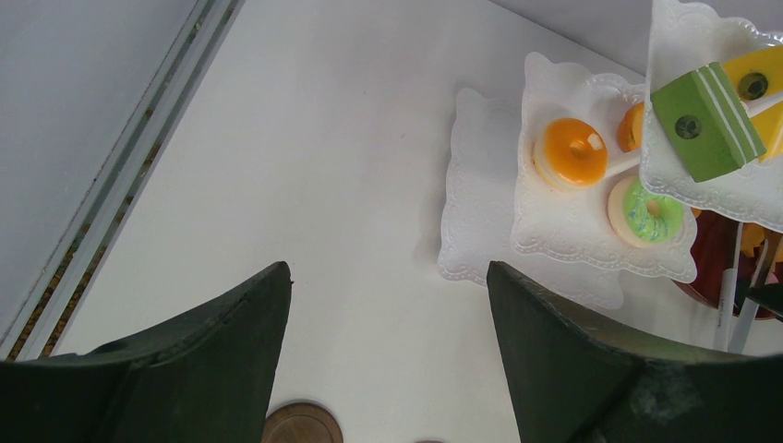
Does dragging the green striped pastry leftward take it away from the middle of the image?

no

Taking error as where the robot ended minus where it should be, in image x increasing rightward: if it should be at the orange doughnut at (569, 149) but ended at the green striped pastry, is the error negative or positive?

positive

